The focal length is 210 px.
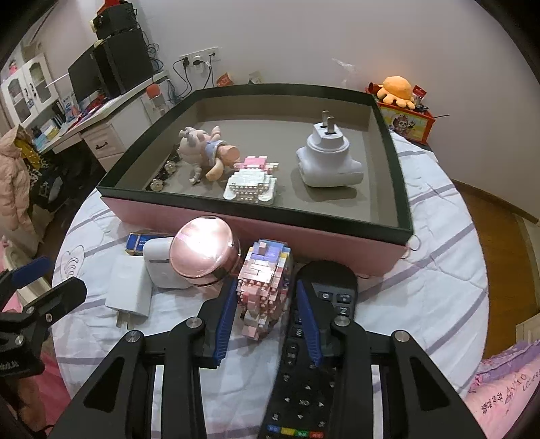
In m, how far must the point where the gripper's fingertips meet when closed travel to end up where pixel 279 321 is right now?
0.030

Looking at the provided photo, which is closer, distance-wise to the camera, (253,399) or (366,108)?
(253,399)

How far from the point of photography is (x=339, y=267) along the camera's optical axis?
14.2 centimetres

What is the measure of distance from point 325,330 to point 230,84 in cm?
121.1

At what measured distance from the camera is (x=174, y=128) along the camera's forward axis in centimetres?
26.3

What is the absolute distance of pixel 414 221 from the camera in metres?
0.167

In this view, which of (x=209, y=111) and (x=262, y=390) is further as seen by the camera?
(x=209, y=111)

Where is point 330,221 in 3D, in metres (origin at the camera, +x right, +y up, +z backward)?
(0.037, 0.006, -0.114)

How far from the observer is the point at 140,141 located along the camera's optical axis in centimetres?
21.0

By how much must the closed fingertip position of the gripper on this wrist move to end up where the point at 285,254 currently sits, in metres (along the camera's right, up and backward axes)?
(0.010, 0.023, 0.008)

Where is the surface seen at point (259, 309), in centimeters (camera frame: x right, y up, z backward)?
(-0.4, -4.3, -10.9)

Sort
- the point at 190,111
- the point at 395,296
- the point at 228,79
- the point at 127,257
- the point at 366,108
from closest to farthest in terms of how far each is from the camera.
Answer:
1. the point at 395,296
2. the point at 127,257
3. the point at 366,108
4. the point at 190,111
5. the point at 228,79

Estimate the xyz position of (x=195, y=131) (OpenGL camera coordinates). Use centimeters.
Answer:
(-7.8, 11.2, -20.3)

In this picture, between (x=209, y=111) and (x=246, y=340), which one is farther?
(x=209, y=111)

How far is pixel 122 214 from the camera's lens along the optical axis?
192 mm

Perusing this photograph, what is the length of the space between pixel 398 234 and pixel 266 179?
0.374 feet

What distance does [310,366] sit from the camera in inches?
4.21

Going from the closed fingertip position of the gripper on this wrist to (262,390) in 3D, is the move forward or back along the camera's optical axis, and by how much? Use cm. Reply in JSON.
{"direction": "back", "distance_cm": 1.8}

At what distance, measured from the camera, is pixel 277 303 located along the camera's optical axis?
117mm

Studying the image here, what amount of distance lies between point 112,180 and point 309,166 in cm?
21.3

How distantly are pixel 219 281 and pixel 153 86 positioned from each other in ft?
3.677

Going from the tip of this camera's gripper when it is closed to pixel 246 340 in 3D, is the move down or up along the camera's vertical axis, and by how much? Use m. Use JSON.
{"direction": "down", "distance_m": 0.041}

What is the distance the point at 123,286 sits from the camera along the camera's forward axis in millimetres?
143

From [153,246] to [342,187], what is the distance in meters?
0.180

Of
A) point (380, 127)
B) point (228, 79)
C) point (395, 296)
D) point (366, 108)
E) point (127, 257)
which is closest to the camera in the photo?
point (395, 296)

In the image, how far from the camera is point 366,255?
128mm
